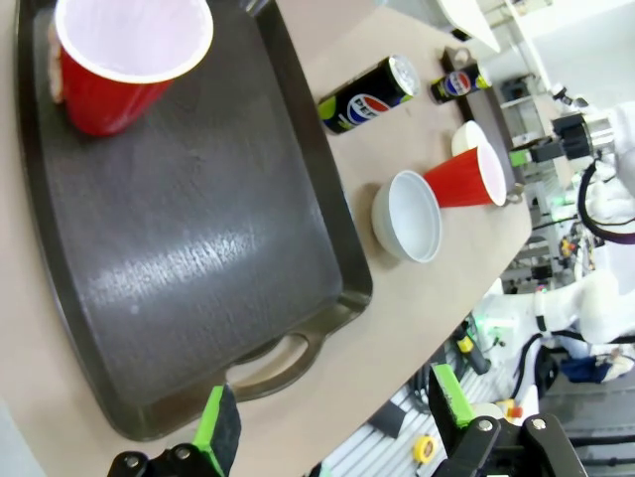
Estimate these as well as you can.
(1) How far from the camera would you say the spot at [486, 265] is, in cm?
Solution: It's about 65.8 cm away.
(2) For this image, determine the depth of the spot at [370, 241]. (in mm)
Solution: Somewhere near 438 mm.
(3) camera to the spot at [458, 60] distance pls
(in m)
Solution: It's about 0.744 m away.
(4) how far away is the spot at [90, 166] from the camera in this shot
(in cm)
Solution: 23.3 cm, roughly.
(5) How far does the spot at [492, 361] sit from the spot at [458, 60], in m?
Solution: Close to 0.844 m.
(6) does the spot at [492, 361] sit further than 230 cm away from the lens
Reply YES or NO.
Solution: NO
